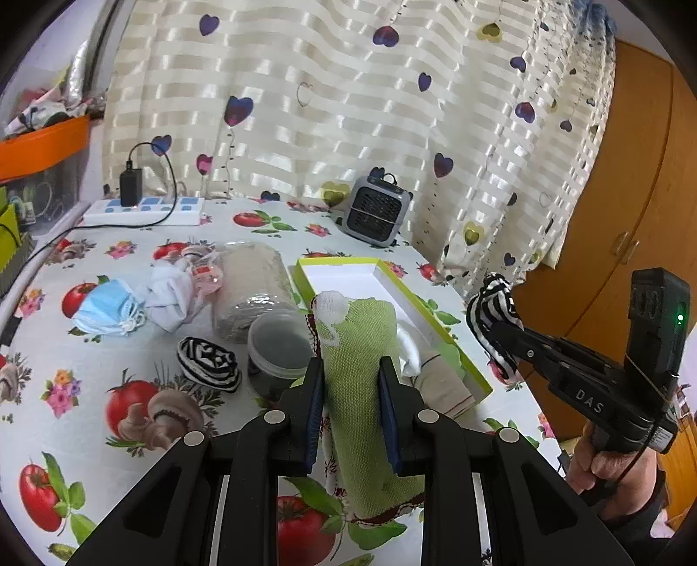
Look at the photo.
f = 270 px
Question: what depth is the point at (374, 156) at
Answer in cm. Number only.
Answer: 57.9

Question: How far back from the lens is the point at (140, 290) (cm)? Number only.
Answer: 26.3

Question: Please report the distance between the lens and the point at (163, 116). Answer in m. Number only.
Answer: 0.343

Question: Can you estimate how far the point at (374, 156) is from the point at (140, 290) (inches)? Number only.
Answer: 22.0

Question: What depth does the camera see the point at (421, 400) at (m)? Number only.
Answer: 0.087

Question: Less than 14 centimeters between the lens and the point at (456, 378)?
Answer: Nope.

